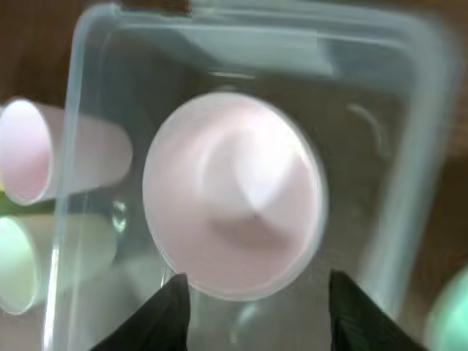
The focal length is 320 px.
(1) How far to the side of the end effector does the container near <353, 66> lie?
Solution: Right by 5.4cm.
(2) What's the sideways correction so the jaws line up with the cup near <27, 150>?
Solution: Left by 17.8cm.
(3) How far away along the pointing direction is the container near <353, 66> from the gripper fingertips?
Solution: 10.6cm.
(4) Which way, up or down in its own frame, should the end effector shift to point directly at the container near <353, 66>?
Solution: Up.
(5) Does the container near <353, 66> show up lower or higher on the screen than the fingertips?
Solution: Higher.
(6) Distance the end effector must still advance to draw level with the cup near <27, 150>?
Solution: 16.0cm.
